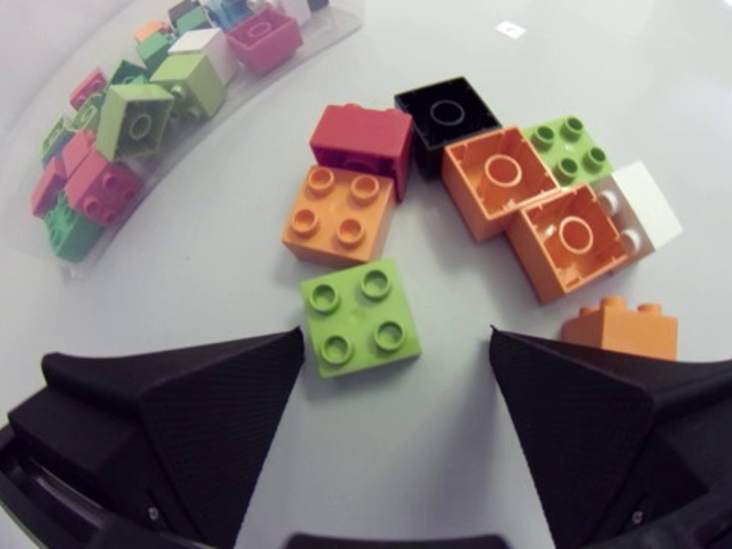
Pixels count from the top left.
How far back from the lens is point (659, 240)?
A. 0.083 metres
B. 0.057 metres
A
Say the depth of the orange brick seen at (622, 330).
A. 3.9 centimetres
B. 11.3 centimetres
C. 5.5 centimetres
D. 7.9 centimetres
D
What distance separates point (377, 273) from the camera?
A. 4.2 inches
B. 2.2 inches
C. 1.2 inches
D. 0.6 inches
A
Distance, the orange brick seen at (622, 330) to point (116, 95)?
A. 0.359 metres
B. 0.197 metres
B
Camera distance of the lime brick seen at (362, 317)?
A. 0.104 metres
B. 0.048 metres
A
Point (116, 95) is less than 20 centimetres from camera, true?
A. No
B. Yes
B
